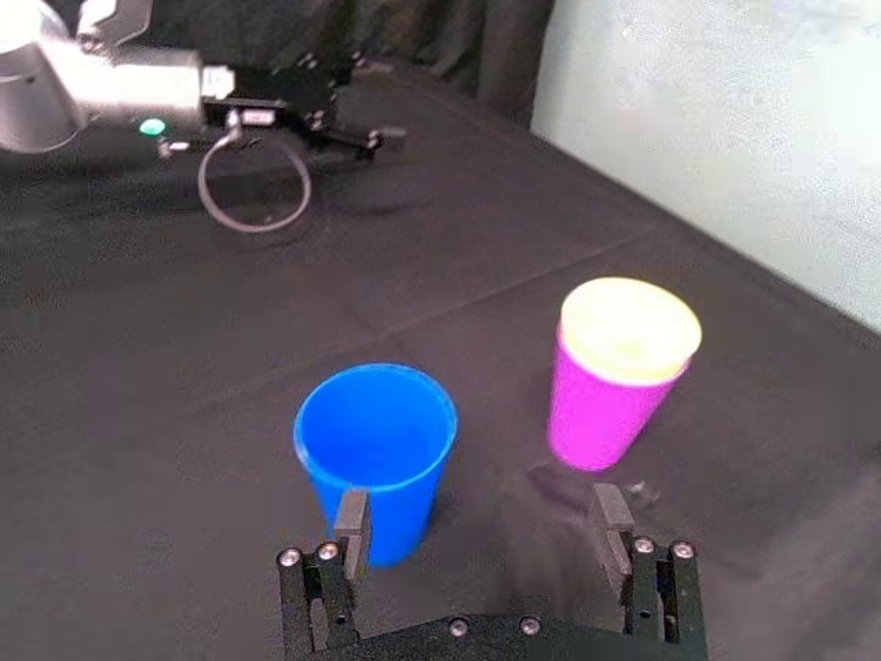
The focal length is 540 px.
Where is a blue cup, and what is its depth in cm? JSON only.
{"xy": [375, 430], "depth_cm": 26.5}
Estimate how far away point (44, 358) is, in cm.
34.1
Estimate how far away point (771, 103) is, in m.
0.680
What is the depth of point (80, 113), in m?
0.373
